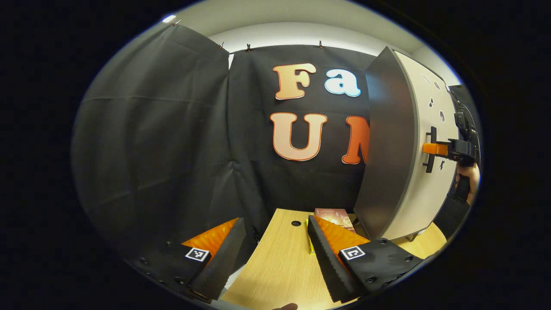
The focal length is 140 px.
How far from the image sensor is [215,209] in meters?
0.68

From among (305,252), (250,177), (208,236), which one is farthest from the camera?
(250,177)

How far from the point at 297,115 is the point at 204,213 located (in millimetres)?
813

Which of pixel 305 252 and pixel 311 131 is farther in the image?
pixel 311 131

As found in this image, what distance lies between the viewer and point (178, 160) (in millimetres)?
499

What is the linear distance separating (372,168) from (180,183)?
855 mm

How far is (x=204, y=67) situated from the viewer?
54.8 cm

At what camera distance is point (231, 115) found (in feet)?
2.51

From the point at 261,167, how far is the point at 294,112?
1.435ft

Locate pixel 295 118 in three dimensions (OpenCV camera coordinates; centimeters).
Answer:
(9.9, -25.7, 77.1)

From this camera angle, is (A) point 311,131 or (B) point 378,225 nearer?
(B) point 378,225

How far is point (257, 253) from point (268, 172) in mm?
556

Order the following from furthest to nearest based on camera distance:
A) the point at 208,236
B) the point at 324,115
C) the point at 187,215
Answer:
the point at 324,115, the point at 187,215, the point at 208,236

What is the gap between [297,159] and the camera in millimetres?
801

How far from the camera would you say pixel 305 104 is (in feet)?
2.46

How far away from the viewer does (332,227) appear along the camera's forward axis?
112 millimetres

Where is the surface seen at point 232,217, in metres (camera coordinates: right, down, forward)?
(-0.289, 0.431, 0.776)

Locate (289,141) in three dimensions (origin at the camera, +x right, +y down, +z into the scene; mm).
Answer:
(67, -105, 800)

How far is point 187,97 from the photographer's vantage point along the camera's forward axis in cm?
50.4

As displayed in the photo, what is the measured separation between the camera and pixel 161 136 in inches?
16.17

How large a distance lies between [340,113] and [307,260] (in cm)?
84.3

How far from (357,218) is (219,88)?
1.10 m

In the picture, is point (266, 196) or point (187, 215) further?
point (266, 196)
